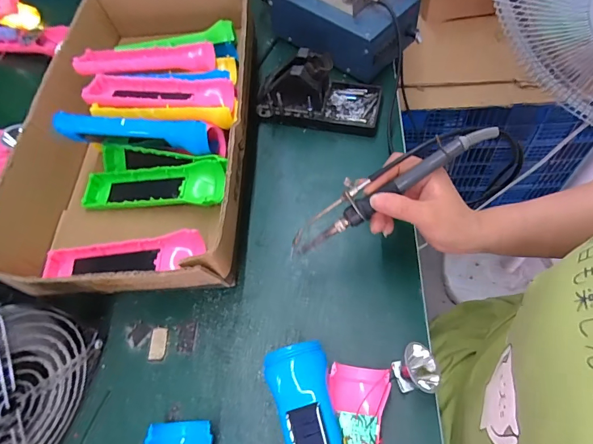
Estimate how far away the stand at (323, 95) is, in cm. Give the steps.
Edges: (260, 88), (380, 107)
True size across the view ≈ 15.3 cm
Apparent size = √((380 − 260)² + (107 − 88)²) = 121 px
Focal length ≈ 380 px
Depth = focal length × true size / apparent size = 380 × 15.3 / 121 = 48.0 cm
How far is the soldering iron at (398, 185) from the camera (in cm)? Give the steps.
Edges: (293, 252), (488, 127)
True size across the view ≈ 20.5 cm
Apparent size = √((488 − 293)² + (252 − 127)²) = 232 px
Depth = focal length × true size / apparent size = 380 × 20.5 / 232 = 33.6 cm
